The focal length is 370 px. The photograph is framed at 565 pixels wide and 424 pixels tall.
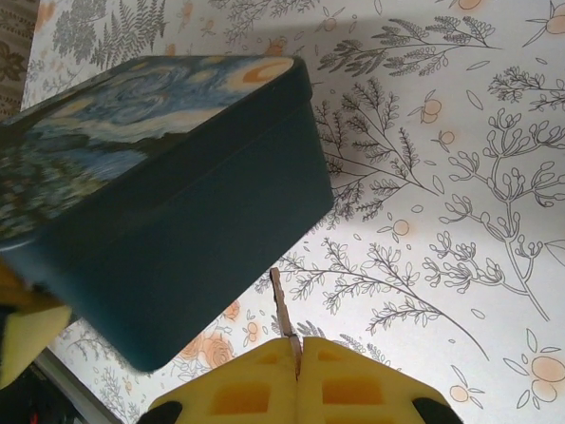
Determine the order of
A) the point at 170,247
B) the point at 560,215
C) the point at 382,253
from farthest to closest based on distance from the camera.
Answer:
the point at 382,253 > the point at 560,215 > the point at 170,247

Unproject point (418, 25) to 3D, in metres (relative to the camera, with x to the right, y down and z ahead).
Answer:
(0.080, -0.110, 0.216)

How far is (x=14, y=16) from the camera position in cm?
65.2

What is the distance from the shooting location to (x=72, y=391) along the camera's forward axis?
0.419 meters

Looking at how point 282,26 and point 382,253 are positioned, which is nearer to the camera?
point 382,253

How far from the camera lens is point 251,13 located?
11.94 inches

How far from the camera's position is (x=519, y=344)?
0.170 metres

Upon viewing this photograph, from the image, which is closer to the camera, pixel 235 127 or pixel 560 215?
pixel 235 127

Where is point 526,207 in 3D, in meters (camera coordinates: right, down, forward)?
(0.117, -0.002, 0.174)

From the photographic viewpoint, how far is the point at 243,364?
7.6 cm

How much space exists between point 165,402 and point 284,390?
2.1 centimetres

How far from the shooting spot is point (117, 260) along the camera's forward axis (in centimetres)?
11.9

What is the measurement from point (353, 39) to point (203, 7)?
0.173 metres

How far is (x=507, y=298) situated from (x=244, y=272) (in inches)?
5.00

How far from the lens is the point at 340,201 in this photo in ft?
0.774

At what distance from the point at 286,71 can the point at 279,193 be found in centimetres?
4.9

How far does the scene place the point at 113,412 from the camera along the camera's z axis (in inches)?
14.41

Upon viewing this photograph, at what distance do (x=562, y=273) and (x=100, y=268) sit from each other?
0.622 ft

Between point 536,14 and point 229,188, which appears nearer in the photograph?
point 229,188

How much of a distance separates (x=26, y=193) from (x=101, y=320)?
51 millimetres

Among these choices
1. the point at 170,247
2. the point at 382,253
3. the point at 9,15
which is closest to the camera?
the point at 170,247

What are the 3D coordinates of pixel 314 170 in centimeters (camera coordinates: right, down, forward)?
(1.5, -1.9, 17.1)

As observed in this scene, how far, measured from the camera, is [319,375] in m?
0.071
